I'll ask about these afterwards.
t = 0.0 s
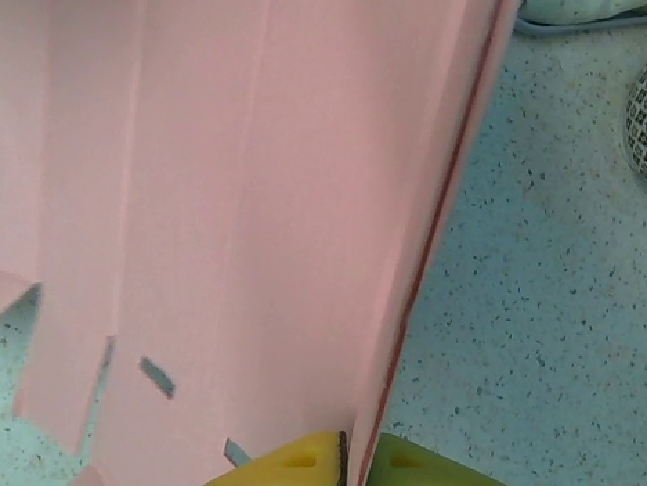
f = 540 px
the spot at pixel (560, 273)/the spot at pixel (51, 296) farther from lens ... The spot at pixel (560, 273)
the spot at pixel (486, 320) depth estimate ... 30 centimetres
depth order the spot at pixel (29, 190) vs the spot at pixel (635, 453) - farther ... The spot at pixel (635, 453)
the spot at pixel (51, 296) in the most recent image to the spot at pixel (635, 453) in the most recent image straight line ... 34 centimetres
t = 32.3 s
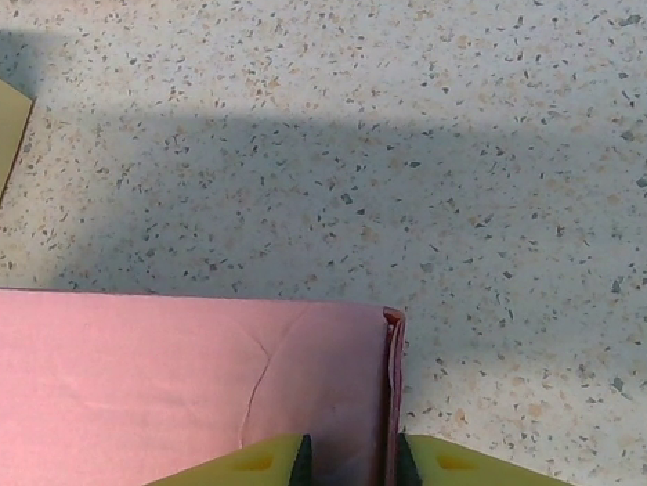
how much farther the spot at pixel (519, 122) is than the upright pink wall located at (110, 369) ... 9 centimetres
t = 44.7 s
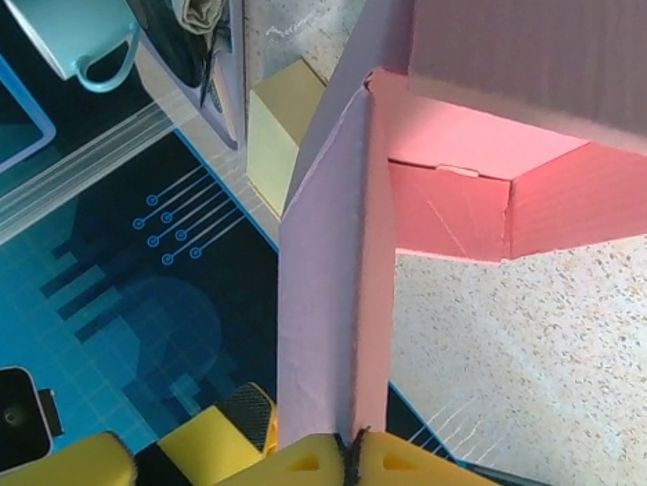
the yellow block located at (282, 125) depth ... 33 centimetres
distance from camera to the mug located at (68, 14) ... 49 centimetres
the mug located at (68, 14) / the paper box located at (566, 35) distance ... 51 centimetres
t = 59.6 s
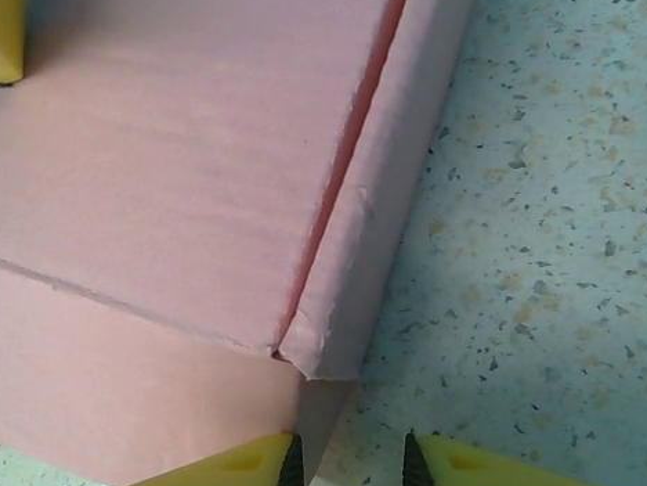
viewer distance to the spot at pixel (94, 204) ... 10 centimetres
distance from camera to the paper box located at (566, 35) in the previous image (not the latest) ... 9 centimetres
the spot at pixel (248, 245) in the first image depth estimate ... 12 centimetres
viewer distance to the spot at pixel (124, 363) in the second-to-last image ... 80 centimetres
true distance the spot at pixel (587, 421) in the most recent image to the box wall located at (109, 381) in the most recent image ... 9 centimetres
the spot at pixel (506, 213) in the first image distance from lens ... 31 centimetres
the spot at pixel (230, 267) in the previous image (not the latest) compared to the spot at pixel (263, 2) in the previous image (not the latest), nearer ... The spot at pixel (263, 2) in the previous image (not the latest)
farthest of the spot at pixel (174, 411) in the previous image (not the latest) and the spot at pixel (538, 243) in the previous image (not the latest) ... The spot at pixel (174, 411) in the previous image (not the latest)
